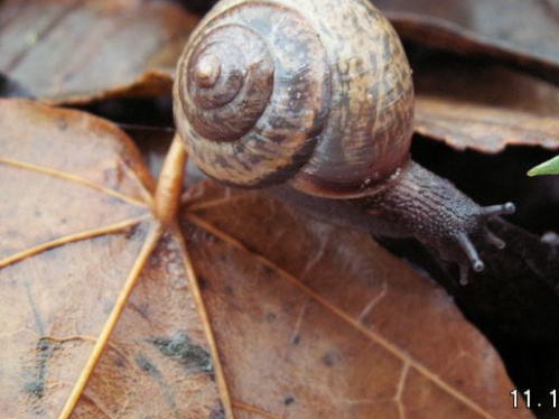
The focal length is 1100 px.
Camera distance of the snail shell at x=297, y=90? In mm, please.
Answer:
~91mm
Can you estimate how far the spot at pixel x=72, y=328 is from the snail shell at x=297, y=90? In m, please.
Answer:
~0.027m
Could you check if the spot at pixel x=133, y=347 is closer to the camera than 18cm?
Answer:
yep
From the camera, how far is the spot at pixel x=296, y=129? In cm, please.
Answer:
~9.1cm
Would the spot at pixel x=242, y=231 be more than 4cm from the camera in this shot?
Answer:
yep
